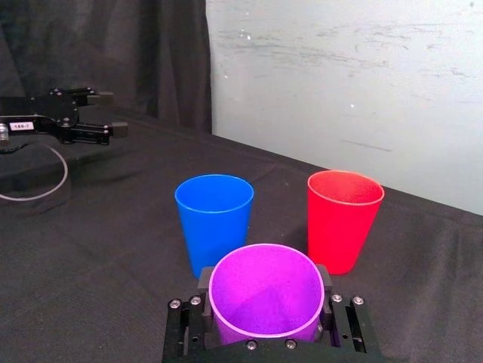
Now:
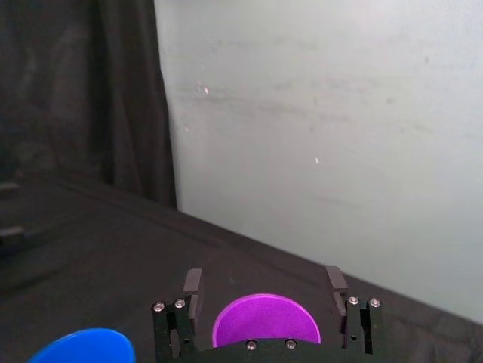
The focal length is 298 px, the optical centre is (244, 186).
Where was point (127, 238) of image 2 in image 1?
[191, 155]
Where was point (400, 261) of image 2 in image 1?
hidden
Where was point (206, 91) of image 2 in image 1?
[248, 38]
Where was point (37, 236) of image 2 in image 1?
[113, 150]
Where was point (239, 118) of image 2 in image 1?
[280, 65]
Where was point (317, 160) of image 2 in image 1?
[352, 105]
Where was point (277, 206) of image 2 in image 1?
[309, 150]
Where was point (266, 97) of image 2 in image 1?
[308, 44]
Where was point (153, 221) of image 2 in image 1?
[210, 145]
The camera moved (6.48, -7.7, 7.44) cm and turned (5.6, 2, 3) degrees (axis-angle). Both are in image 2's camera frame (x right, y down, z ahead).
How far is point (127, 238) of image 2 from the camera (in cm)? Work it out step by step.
Match in image 1: (191, 155)
Lens distortion: small
Corrected for the turn = (191, 155) rotated by (-5.6, -2, -3) degrees = (180, 187)
Parallax in x = 180 - 127 = 53 px
Pixels from centre = 180 - 244 = -64 px
Depth = (focal length · move right - pixels from centre · move ahead) / parallax = (298 · 6.48 - (-64) · 7.44) / 53 = (1931.04 - (-476.16)) / 53 = 2407.2 / 53 = 45.4 cm
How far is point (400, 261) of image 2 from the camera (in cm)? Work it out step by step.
Match in image 1: hidden, so can't triangulate
Depth ≈ 61.7 cm
